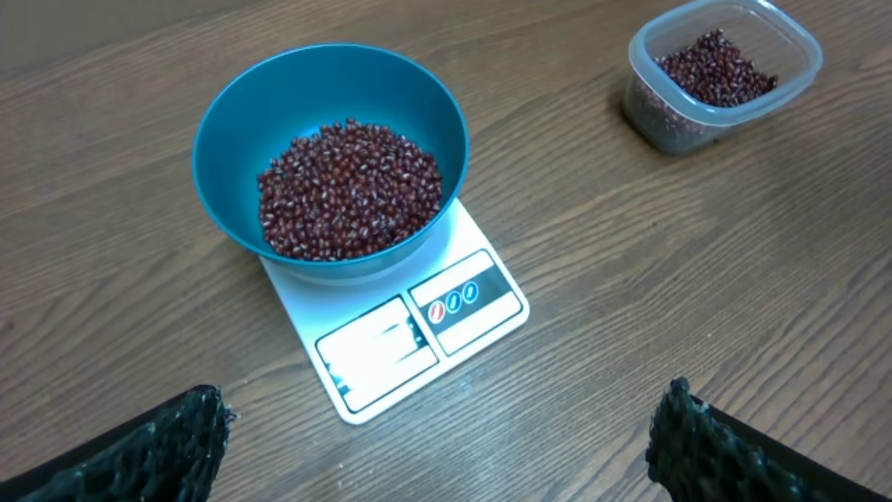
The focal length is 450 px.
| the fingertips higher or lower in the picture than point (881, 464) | higher |
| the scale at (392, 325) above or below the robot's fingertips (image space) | above |
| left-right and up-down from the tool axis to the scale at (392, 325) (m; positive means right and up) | -0.04, -0.11 |
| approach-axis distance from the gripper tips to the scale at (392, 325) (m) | 0.19 |
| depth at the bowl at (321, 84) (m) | 0.33 |
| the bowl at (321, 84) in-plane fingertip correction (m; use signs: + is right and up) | -0.09, 0.04 |
